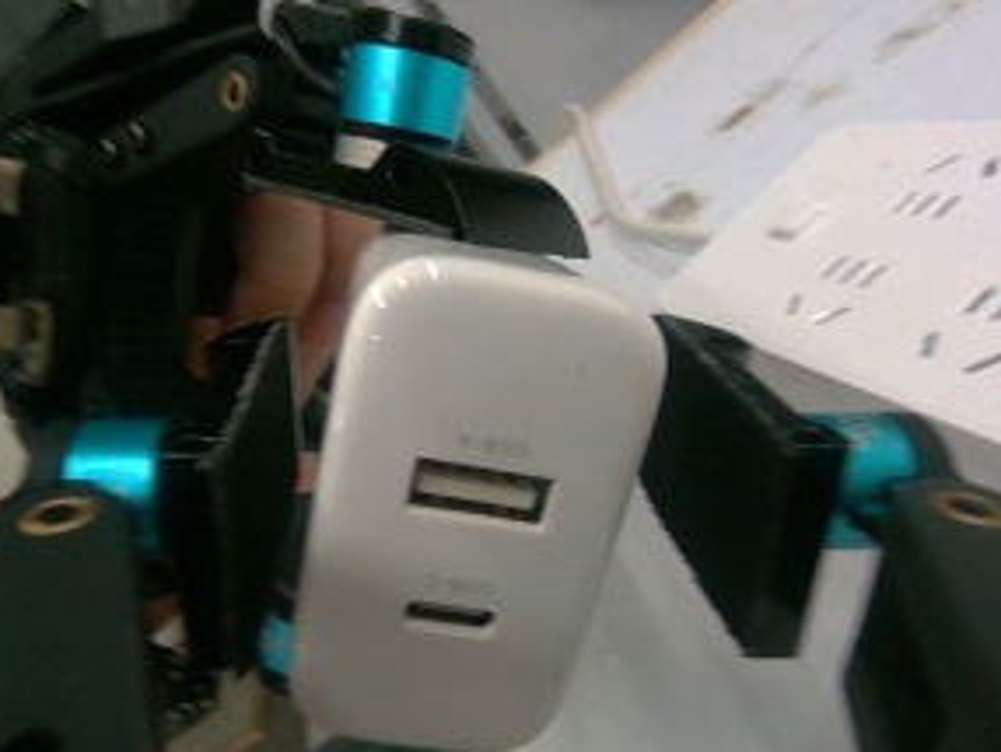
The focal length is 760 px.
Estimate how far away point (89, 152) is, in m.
0.139
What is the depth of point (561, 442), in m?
0.075
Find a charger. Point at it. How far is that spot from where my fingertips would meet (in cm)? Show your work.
Where the fingertips would meet: at (468, 463), depth ≈ 11.2 cm
Charger: at (474, 508), depth ≈ 7.9 cm
Forward = object depth − fingertip depth = 7.9 − 11.2 = -3.3 cm
Right of the fingertips ≈ -0.2 cm
Down from the fingertips ≈ 0.3 cm
Total distance = √(forward² + right² + down²) = √((-3.3)² + (-0.2)² + 0.3²) = 3.3 cm
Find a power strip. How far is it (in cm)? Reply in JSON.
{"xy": [967, 285], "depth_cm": 17.0}
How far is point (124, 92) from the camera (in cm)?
13.2
